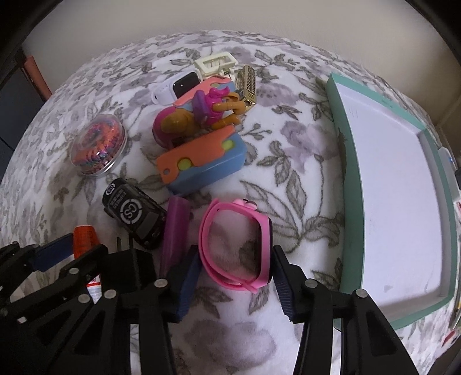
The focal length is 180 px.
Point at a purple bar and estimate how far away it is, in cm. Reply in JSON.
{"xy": [174, 228], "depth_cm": 11.3}
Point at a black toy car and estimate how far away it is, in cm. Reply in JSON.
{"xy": [134, 213], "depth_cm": 10.7}
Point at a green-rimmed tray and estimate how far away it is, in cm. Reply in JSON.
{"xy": [350, 185], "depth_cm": 12.5}
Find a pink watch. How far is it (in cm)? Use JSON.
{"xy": [236, 245], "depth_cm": 12.7}
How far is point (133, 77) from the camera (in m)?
0.218
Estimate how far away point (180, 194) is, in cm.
12.9
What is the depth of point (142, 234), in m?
0.106
